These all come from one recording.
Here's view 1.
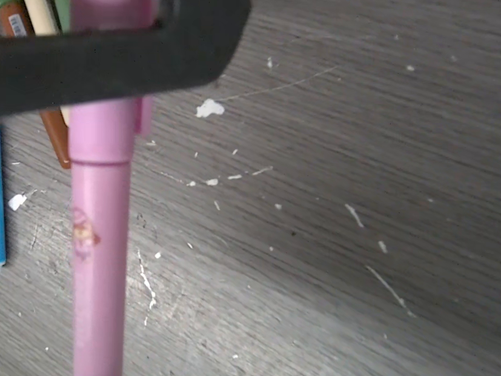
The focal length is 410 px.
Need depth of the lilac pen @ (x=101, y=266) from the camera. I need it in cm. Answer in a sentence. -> The lilac pen @ (x=101, y=266) appears at a camera distance of 7.2 centimeters.
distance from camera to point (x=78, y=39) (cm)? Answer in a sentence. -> From where the picture was taken, point (x=78, y=39) is about 5.6 centimeters away.
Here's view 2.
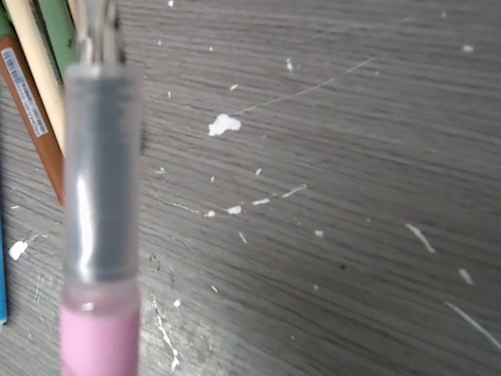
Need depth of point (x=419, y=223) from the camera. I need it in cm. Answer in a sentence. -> From the lens, point (x=419, y=223) is about 14.1 centimeters away.
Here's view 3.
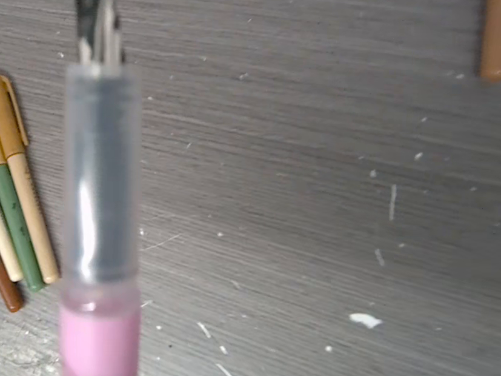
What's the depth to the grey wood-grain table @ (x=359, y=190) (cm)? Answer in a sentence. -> From the viewpoint of this photo, the grey wood-grain table @ (x=359, y=190) is 24.5 centimeters away.
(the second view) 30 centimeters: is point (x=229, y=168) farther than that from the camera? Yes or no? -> No.
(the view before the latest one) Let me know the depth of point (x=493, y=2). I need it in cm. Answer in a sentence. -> Judging by eye, point (x=493, y=2) is 14.0 centimeters from the camera.
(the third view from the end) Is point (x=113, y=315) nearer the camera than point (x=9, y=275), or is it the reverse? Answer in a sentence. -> Point (x=113, y=315) and point (x=9, y=275) differ in depth, and the closer of them is point (x=113, y=315).
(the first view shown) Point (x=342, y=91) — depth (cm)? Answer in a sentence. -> Measured from the camera, point (x=342, y=91) is 16.9 centimeters away.
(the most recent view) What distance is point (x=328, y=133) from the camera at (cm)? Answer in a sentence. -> The camera depth at point (x=328, y=133) is 24.7 centimeters.
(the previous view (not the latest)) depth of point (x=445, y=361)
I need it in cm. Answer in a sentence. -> Looking through the camera, point (x=445, y=361) is about 14.0 centimeters away.
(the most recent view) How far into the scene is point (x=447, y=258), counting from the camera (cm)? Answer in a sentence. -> Relative to the camera, point (x=447, y=258) sits at a depth of 24.4 centimeters.
